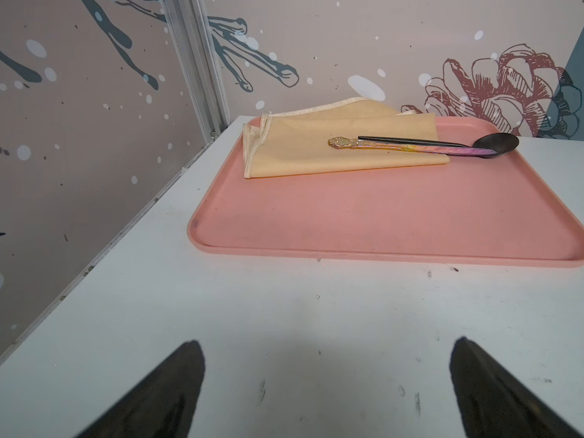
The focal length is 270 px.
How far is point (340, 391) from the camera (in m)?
0.170
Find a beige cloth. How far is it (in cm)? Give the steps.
Pixel: (286, 146)
Endpoints: (243, 142), (435, 128)
Size in pixels = sqrt((435 - 243)**2 + (142 - 128)**2) = 193 px
True size ~ 27.6 cm
Distance from the camera = focal length * true size / size in pixels = 270 * 27.6 / 193 = 38.6 cm
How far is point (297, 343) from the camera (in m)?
0.192
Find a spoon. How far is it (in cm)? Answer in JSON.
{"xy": [502, 143], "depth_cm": 35.3}
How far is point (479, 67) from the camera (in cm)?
39.3
